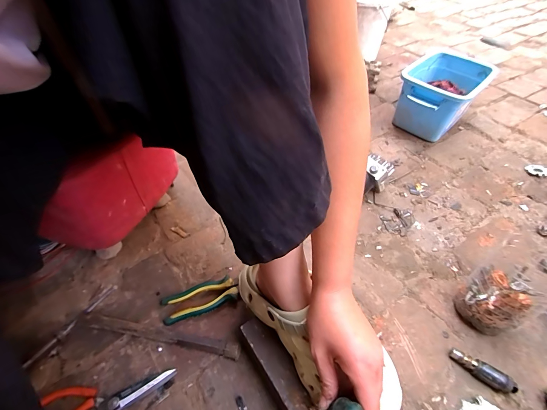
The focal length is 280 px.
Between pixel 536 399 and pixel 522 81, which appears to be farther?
pixel 522 81

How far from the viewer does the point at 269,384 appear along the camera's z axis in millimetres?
422

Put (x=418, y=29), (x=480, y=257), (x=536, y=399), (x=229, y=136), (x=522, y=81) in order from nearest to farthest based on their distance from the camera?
(x=229, y=136), (x=536, y=399), (x=480, y=257), (x=522, y=81), (x=418, y=29)

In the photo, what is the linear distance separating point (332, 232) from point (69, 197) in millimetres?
371

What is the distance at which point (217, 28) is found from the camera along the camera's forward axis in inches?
6.21

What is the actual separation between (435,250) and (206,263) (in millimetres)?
474

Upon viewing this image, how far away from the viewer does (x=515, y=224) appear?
25.40 inches

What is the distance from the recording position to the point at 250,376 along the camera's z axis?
0.430m

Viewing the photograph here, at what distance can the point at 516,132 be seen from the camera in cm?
90.0

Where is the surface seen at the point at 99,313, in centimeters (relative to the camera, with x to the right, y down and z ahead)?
(-29.1, 18.2, 47.3)

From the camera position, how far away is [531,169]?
0.774 m

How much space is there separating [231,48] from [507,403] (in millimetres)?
581

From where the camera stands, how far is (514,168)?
778 mm

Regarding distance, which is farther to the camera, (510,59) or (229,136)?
(510,59)

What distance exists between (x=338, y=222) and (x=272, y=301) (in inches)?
6.19

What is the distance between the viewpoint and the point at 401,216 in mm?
663

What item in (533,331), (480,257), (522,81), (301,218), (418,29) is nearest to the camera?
(301,218)

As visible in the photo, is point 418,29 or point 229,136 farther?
point 418,29

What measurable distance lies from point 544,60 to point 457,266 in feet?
4.721

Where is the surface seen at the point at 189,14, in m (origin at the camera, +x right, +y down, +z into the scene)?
(-0.045, -0.102, 0.151)

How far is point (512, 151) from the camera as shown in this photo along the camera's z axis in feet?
2.734

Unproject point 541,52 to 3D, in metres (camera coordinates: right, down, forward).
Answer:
(1.338, -0.762, 1.411)

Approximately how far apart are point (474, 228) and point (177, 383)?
0.664 meters
